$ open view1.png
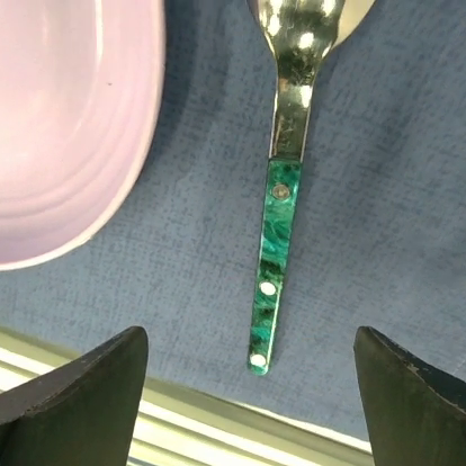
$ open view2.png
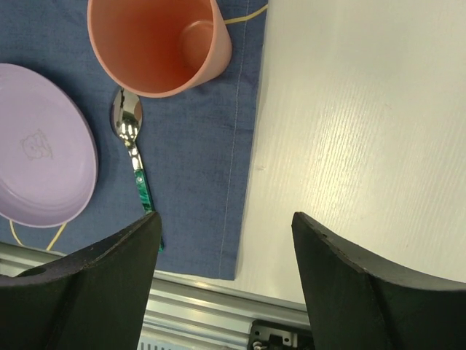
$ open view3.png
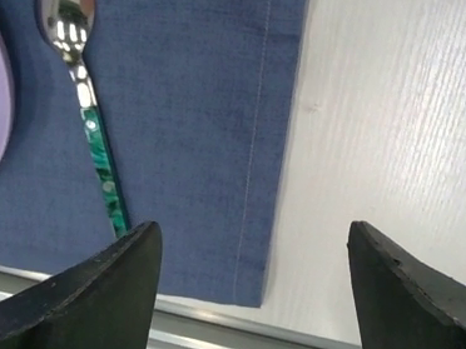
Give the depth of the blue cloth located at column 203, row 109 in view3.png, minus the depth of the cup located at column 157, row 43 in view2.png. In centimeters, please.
6 centimeters.

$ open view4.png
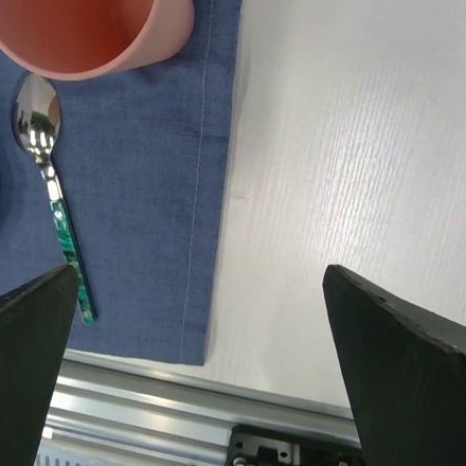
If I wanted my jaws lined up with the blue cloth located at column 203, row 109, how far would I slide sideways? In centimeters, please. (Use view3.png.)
Left by 4 centimeters.

